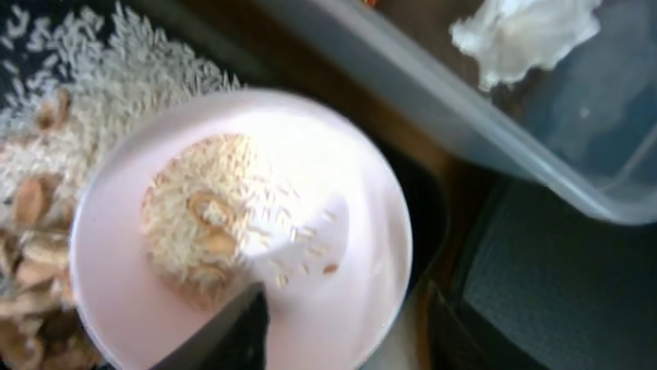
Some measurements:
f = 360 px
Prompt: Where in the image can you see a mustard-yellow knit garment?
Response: I don't see the mustard-yellow knit garment anywhere in the frame.

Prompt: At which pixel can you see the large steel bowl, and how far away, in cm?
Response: I don't see any large steel bowl in this image.

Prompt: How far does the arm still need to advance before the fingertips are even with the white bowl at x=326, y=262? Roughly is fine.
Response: 5 cm

